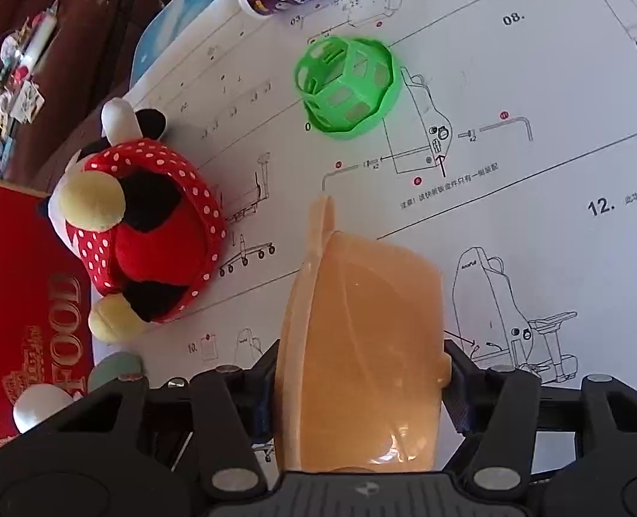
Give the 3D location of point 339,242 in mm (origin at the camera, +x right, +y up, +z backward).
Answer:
(6, 4, -120)

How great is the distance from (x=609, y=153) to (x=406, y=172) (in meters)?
0.099

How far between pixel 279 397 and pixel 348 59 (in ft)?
0.582

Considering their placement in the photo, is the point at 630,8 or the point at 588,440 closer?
the point at 588,440

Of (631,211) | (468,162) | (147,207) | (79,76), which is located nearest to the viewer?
(631,211)

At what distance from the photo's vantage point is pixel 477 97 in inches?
7.77

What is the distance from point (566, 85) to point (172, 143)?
1.018ft

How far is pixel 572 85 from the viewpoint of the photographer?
167mm

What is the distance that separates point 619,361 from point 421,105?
0.507ft

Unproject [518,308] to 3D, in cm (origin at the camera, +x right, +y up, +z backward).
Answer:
(8.2, -2.1, -17.2)

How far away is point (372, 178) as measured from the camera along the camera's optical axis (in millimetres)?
229

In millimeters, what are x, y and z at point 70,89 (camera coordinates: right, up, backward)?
(-747, 484, -1118)

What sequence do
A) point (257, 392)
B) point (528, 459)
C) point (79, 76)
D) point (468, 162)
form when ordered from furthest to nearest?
point (79, 76), point (468, 162), point (257, 392), point (528, 459)

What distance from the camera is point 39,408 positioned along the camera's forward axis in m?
0.276

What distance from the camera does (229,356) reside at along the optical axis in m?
0.277

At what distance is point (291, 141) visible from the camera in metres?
0.272

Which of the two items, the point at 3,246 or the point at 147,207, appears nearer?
the point at 147,207

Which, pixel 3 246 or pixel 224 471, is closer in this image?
pixel 224 471

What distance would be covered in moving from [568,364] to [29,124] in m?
1.392

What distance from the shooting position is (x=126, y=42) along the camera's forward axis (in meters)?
1.307

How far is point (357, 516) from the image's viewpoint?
0.050 metres

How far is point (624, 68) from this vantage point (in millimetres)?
151
